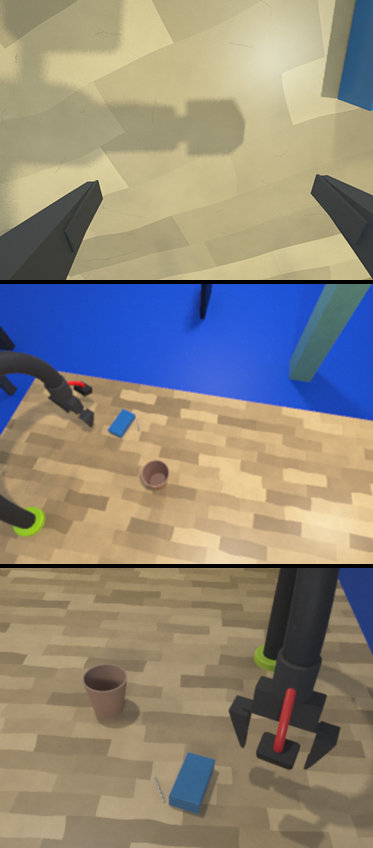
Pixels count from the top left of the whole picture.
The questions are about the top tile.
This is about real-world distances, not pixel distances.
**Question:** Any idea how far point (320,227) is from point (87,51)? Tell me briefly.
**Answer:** The distance is about 0.253 m.

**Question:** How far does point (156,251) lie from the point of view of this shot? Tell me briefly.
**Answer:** Somewhere near 0.215 m.

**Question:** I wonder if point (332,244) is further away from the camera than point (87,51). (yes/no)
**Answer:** Yes

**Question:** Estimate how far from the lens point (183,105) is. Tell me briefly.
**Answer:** It's 0.147 m away.

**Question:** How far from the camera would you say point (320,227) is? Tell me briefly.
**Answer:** Somewhere near 0.200 m.

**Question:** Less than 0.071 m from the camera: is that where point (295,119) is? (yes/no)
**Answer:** No

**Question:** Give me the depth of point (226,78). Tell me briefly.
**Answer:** It's 0.139 m away.

